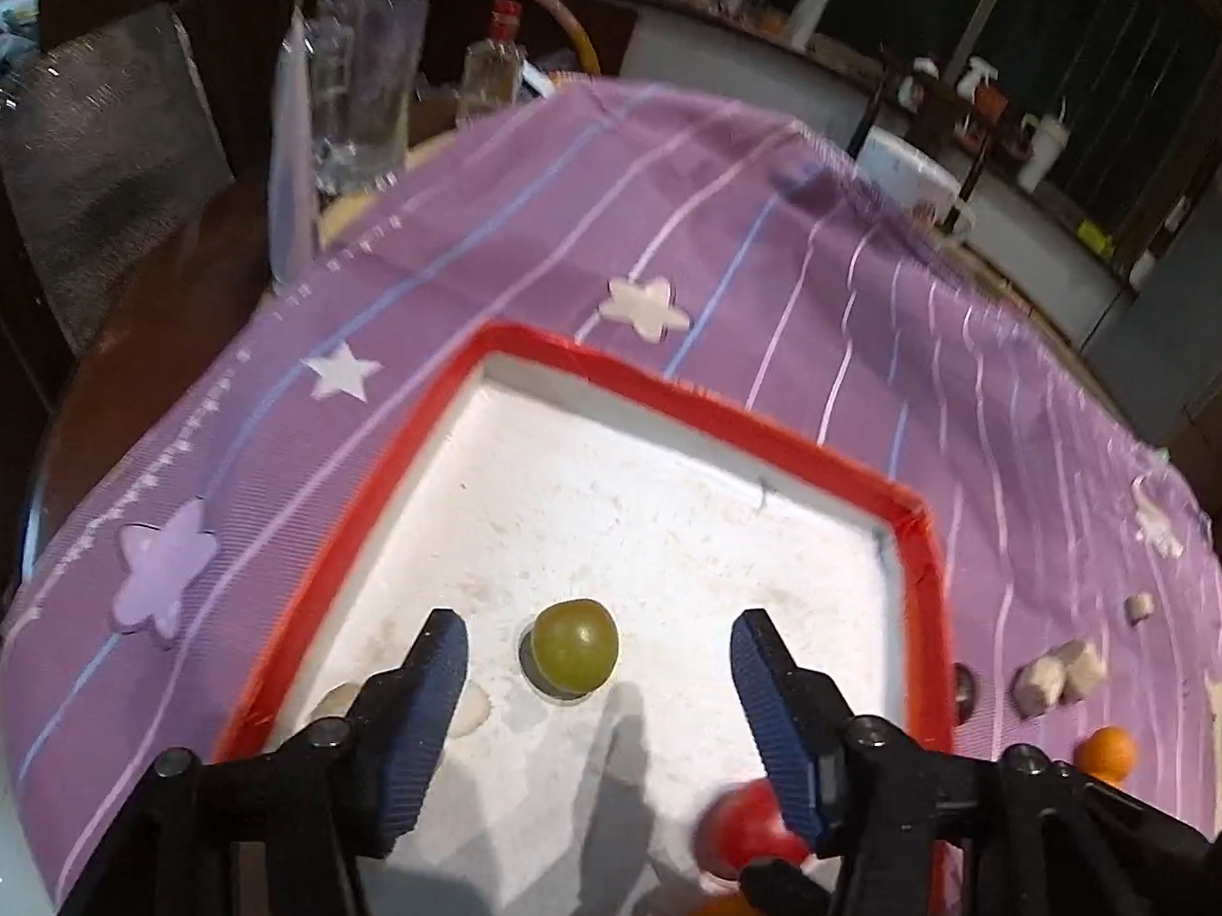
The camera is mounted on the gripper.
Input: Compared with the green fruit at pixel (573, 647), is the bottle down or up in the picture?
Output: up
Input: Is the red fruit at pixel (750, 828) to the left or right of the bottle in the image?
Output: right
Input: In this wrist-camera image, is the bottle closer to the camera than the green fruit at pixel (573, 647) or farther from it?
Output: farther
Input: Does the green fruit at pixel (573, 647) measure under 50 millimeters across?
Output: yes
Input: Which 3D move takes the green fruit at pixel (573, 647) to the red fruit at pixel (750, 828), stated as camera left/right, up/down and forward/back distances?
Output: 47 millimeters to the right, 46 millimeters down and 27 millimeters back
